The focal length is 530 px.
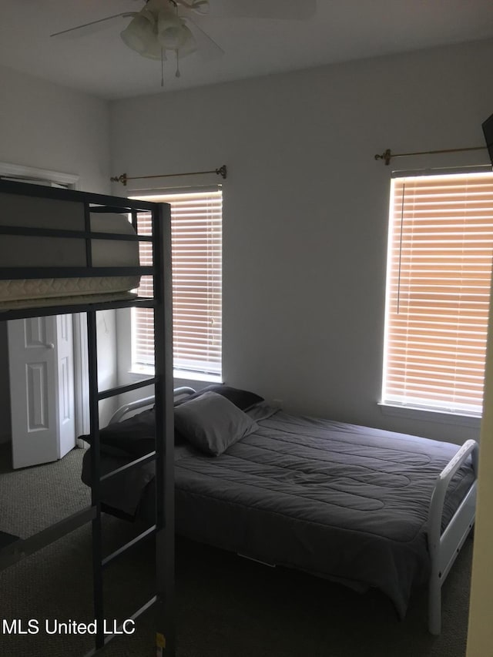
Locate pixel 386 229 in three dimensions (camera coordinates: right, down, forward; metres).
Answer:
(0.91, -0.64, 3.43)

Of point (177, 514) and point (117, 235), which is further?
point (177, 514)

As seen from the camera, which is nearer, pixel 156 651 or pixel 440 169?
pixel 156 651

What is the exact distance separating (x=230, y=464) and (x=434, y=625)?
119 cm

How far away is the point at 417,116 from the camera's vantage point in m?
3.27

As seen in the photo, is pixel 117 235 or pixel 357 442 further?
pixel 357 442

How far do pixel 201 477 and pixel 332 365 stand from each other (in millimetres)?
1437

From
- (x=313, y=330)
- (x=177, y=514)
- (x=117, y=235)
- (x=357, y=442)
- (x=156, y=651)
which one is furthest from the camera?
(x=313, y=330)

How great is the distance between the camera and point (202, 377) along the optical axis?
169 inches

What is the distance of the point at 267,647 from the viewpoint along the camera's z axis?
2.14 meters

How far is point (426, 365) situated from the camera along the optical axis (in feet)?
11.2

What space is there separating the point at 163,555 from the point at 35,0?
2669 mm

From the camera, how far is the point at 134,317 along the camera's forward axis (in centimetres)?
462

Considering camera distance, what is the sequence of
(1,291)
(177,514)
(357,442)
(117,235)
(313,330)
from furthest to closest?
1. (313,330)
2. (357,442)
3. (177,514)
4. (117,235)
5. (1,291)

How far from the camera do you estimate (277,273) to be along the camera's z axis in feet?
12.6

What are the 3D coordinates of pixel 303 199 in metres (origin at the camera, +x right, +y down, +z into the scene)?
(0.40, -0.91, 3.69)

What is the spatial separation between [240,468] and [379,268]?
5.30 ft

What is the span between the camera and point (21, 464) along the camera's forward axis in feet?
12.7

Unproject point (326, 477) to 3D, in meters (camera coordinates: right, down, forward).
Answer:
(0.41, 0.75, 2.65)

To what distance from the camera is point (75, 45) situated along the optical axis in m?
3.19

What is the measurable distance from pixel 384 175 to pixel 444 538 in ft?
7.21

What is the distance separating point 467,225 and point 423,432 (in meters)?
1.34

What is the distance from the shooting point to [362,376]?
11.8ft
